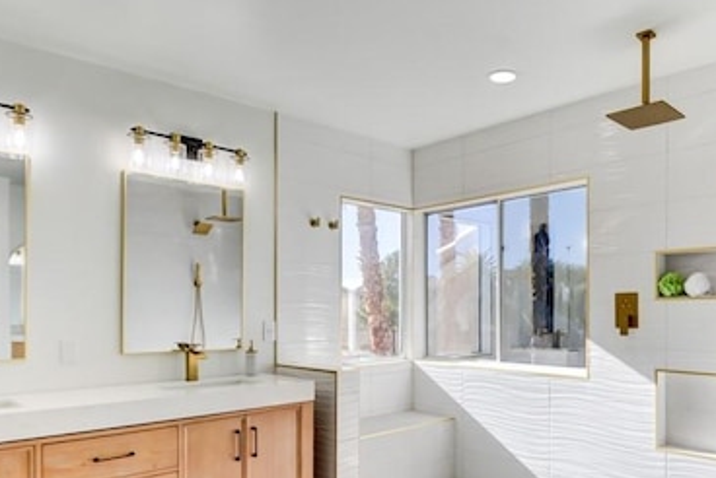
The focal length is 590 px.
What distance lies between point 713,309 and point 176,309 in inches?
116

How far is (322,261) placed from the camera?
4.17 m

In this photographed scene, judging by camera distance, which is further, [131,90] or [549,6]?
[131,90]

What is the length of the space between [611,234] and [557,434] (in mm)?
1322

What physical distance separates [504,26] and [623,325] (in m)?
1.78

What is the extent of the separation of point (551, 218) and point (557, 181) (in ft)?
0.95

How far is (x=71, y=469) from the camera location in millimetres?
2586

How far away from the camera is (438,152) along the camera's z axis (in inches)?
183

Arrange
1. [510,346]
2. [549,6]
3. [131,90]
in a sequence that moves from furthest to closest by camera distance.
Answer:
[510,346], [131,90], [549,6]

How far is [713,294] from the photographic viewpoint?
9.51 feet

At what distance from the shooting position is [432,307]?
188 inches

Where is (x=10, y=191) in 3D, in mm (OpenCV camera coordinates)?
(-1596, -205, 3097)

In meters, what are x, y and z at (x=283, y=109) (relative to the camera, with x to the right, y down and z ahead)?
(-0.45, -0.82, 3.99)

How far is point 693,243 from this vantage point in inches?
116

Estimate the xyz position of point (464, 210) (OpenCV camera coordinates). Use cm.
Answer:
(85, -22, 458)

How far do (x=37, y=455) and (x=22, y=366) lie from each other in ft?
2.10

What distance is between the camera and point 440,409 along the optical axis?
4.38m

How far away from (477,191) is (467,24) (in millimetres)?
1760

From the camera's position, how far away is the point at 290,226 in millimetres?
4021

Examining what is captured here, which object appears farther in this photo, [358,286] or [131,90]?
[358,286]

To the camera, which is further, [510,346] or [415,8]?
[510,346]

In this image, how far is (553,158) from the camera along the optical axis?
12.3 feet

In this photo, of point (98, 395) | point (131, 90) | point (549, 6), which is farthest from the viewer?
point (131, 90)
